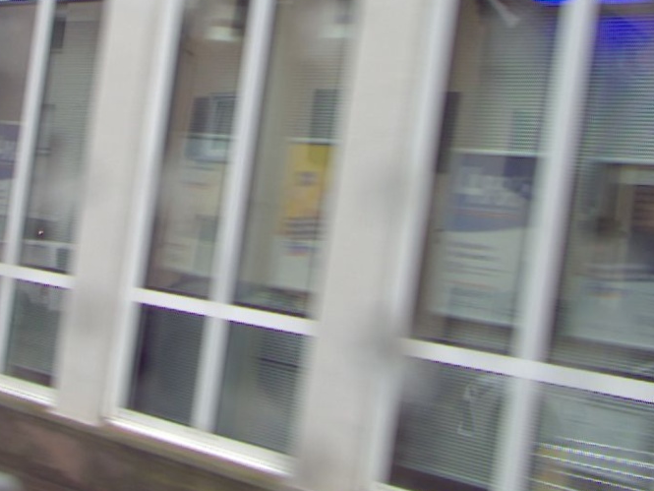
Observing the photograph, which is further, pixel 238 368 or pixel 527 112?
pixel 238 368

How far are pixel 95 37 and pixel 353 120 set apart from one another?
8.29 ft

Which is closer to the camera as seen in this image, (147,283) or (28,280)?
(147,283)

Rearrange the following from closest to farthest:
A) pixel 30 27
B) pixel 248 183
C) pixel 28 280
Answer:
pixel 248 183
pixel 28 280
pixel 30 27

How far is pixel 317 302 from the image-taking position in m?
5.22

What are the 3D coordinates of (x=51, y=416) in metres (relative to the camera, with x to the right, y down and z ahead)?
(-1.74, 1.05, 5.98)

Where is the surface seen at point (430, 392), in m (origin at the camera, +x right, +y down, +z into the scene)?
(0.54, 0.76, 5.46)

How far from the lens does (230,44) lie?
20.4ft

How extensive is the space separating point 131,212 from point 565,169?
255 centimetres

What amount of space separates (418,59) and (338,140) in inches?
25.8

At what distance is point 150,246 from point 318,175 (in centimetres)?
113

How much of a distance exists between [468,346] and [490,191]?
0.86m

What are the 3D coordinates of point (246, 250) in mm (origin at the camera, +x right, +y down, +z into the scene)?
(-486, 28, 5807)

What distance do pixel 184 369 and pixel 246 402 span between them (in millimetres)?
497

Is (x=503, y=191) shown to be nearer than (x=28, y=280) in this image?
Yes

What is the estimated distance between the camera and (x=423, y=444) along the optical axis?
545cm

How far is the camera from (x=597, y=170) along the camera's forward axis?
517 cm

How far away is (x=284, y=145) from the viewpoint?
610cm

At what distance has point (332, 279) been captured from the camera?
5.29 meters

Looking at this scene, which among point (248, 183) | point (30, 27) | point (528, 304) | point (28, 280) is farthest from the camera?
point (30, 27)

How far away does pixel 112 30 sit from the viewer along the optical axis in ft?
20.1

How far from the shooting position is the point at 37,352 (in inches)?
268

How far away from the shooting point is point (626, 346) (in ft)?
16.7
